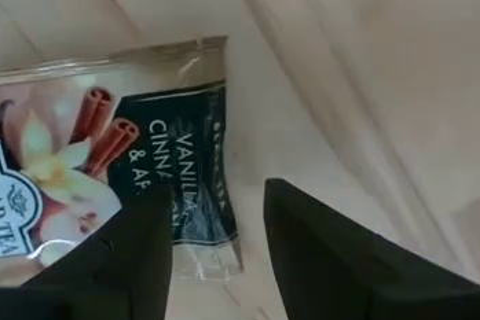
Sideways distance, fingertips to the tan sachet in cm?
4.1 left

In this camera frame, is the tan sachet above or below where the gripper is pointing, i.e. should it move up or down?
up

